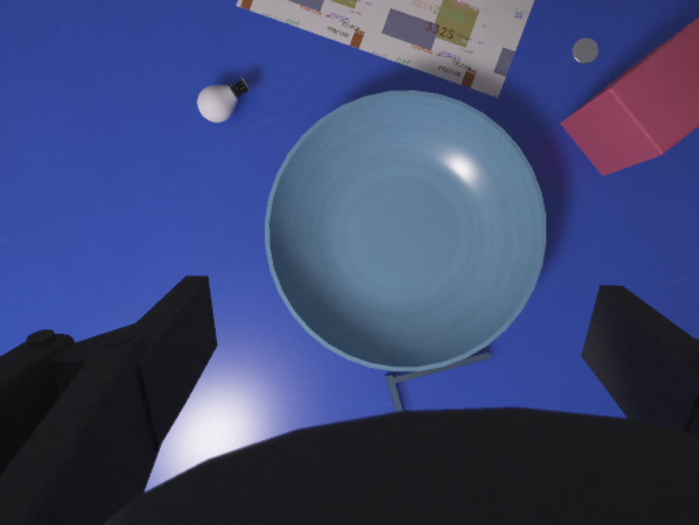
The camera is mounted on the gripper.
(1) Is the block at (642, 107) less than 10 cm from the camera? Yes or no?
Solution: No
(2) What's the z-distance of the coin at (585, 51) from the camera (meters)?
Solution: 0.321 m
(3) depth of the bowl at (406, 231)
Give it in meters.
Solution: 0.325 m
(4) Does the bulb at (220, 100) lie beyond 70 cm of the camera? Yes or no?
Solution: No
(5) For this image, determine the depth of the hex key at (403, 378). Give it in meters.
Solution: 0.323 m
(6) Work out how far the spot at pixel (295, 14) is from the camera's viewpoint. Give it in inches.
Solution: 13.0 in
